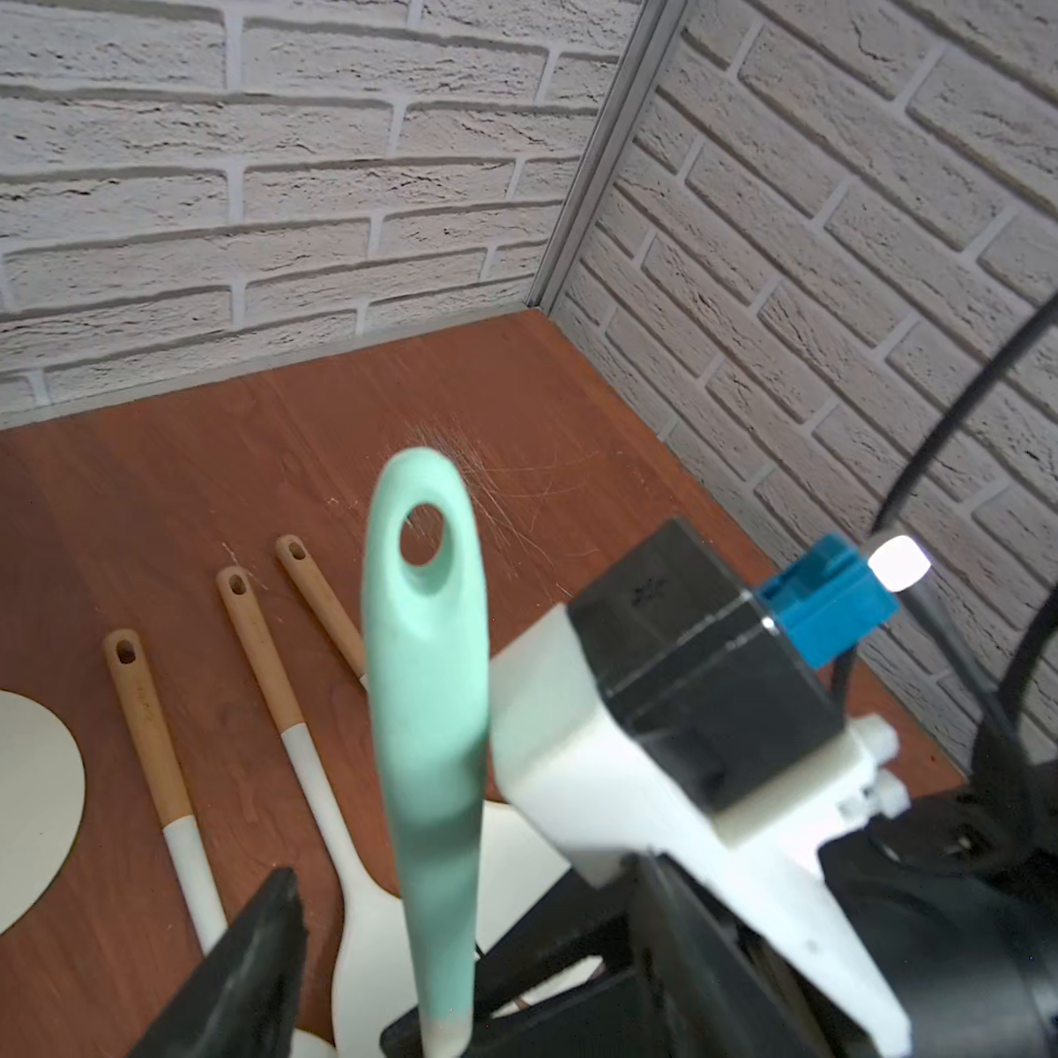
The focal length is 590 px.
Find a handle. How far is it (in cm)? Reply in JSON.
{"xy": [234, 578], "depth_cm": 43.6}
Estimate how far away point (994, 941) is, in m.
0.128
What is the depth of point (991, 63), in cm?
42.7
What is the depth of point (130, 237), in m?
0.442
